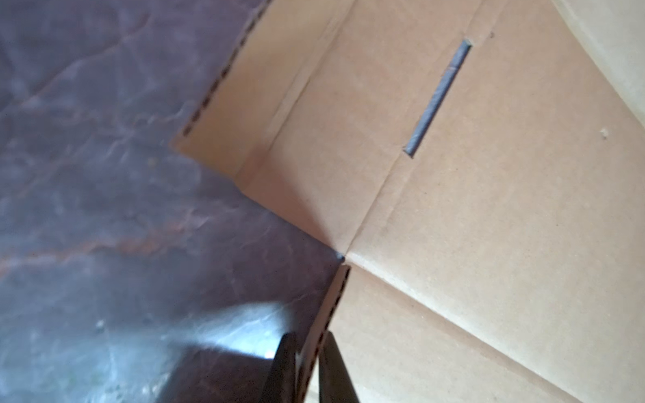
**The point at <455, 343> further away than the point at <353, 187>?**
yes

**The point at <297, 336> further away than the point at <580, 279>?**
no

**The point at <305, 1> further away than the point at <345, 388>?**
yes

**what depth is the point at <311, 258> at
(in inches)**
5

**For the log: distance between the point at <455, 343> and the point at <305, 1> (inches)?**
6

